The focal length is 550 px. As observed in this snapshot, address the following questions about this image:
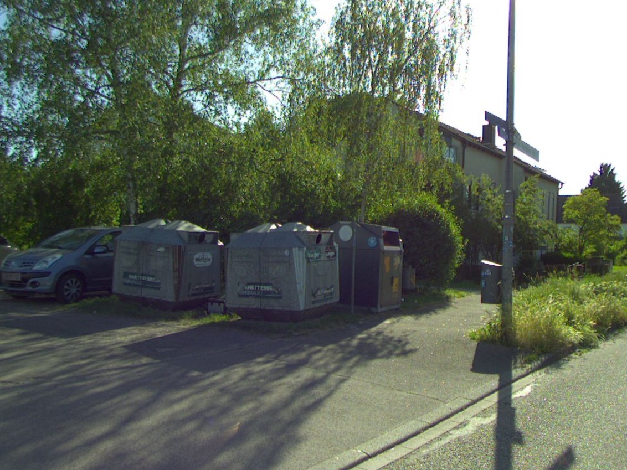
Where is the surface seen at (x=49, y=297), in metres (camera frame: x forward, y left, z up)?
(10.78, 5.19, -1.18)

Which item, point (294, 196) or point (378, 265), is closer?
point (378, 265)

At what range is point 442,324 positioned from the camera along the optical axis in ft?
31.9

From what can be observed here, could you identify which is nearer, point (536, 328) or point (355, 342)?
point (355, 342)

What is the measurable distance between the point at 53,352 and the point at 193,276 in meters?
3.91

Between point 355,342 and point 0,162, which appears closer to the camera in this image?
point 355,342

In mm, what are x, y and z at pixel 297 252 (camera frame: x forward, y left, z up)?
(8576, 253, -264)

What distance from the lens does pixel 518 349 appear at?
7.85m

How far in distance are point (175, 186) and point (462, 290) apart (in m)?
8.76

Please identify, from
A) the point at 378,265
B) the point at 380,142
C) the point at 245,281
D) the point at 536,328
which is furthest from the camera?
the point at 380,142

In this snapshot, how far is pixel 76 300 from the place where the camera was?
9919 millimetres

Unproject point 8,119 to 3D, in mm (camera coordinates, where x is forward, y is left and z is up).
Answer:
(15195, 8364, 3036)

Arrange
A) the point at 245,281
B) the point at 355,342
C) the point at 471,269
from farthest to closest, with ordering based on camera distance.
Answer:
the point at 471,269
the point at 245,281
the point at 355,342

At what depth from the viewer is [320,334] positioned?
817 centimetres

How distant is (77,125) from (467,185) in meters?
22.0

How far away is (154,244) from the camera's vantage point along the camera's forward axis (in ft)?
31.9

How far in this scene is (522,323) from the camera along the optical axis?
8440 millimetres

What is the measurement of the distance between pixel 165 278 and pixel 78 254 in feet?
6.40

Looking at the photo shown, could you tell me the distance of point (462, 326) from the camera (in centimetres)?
961

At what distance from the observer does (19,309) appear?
8.85 meters

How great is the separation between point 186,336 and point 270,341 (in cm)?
112

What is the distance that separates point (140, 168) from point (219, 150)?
2313 millimetres

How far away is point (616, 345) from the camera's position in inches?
354
